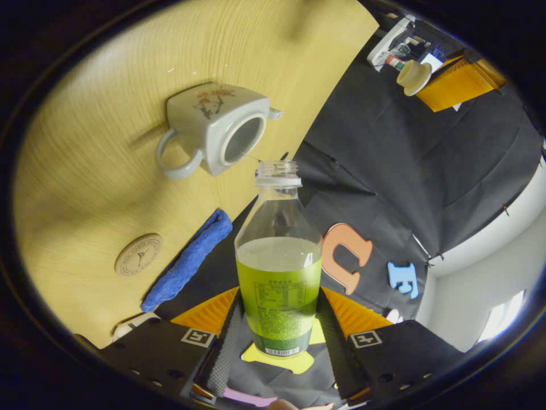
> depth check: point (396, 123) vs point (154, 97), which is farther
Point (396, 123)
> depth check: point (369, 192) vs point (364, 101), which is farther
Point (369, 192)
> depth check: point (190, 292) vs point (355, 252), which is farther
Point (355, 252)
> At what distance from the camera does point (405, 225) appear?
103.6 centimeters
